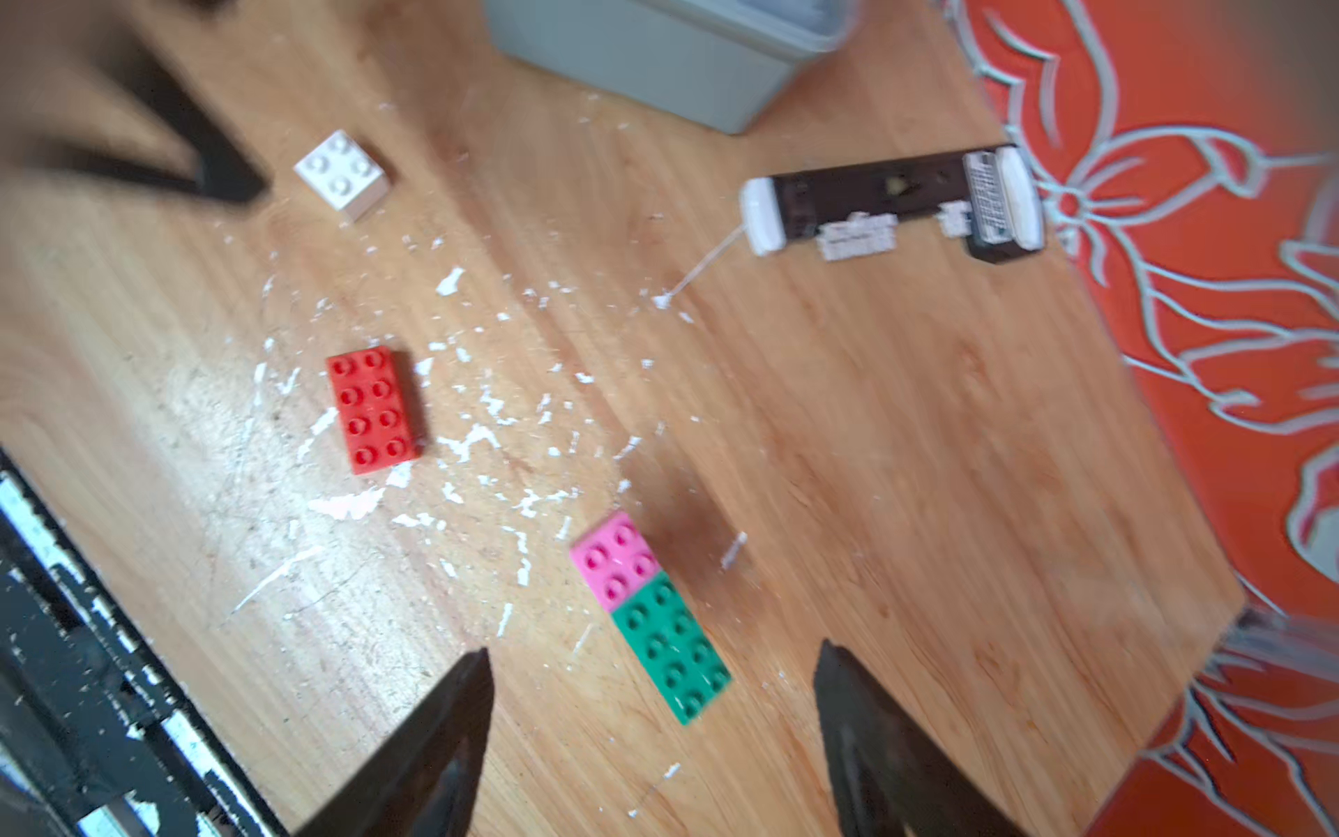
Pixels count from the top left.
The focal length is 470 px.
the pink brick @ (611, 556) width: 3 centimetres
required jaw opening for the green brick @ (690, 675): 3 centimetres
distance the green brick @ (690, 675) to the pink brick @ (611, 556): 7 centimetres
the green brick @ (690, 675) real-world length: 6 centimetres
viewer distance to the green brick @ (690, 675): 22 centimetres
